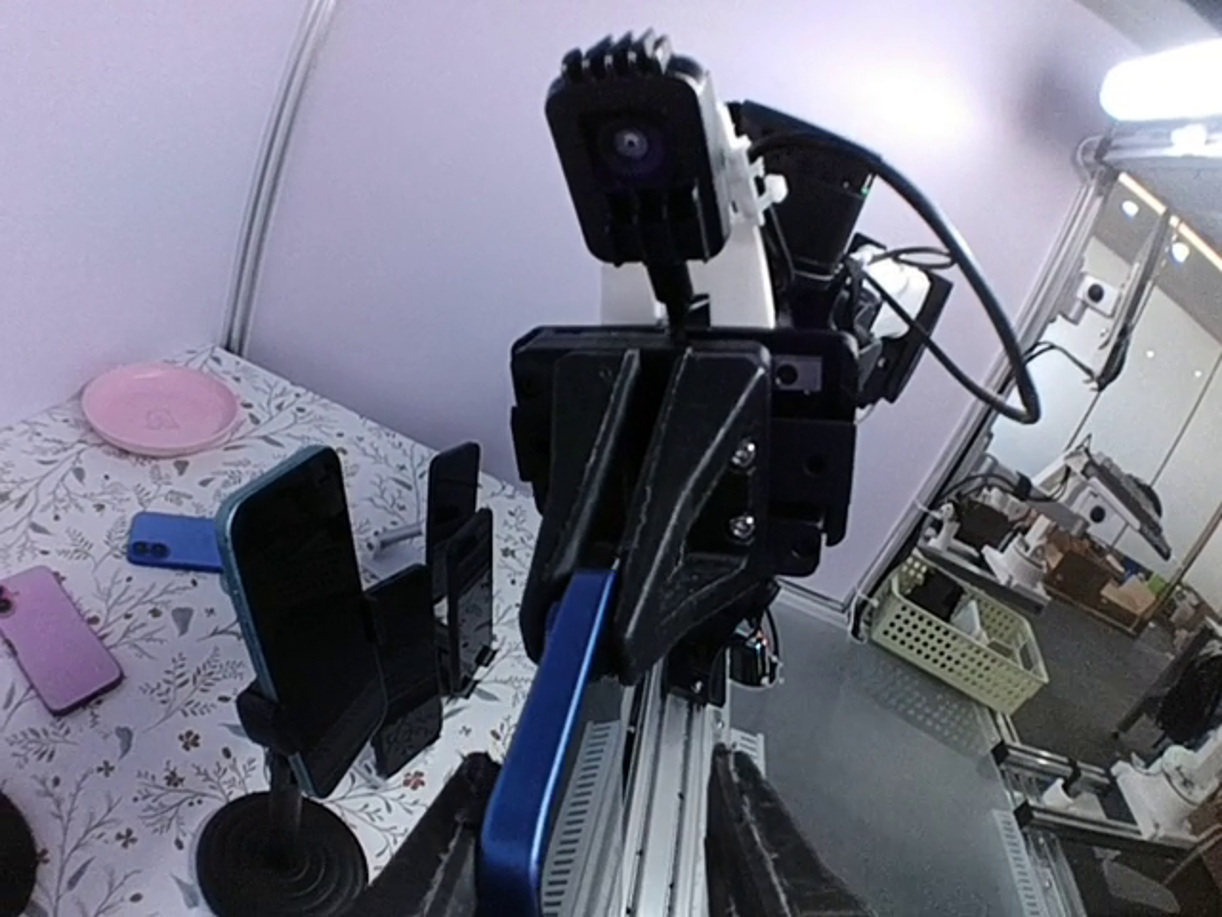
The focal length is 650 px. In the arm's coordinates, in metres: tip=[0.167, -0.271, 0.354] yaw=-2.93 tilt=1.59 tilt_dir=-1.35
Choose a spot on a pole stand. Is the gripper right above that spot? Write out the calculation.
Pole stand: at (283, 856)
Going straight down, the gripper lands: below the picture
Gap right in the picture ≈ -0.082 m
Gap up in the picture ≈ 0.113 m
Picture right, in the arm's axes = (cos(yaw), sin(yaw)) = (cos(-2.93), sin(-2.93)) = (-0.978, -0.210)
Picture up, in the arm's axes = (-sin(yaw), cos(yaw)) = (0.210, -0.978)
Move = gap right · picture right + gap up · picture up = -0.082 · (-0.978, -0.210) + 0.113 · (0.210, -0.978) = (0.104, -0.093) m
Target = tip + move = (0.167, -0.271) + (0.104, -0.093) = (0.271, -0.364) m
Distance to move = √(0.104² + (-0.093)²) = 0.140 m
Lined up (within 0.02 m)? 0.140 ≥ 0.02, so no
